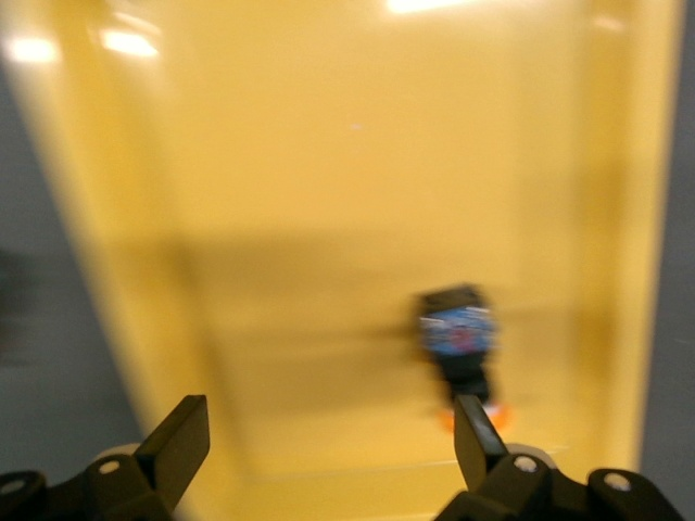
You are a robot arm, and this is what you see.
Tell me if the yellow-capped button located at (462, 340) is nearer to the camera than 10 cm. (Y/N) N.
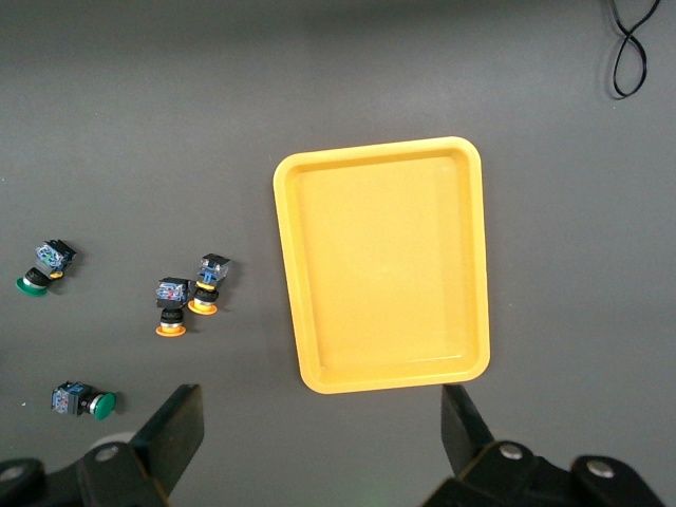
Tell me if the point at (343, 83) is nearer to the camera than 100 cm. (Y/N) Y.
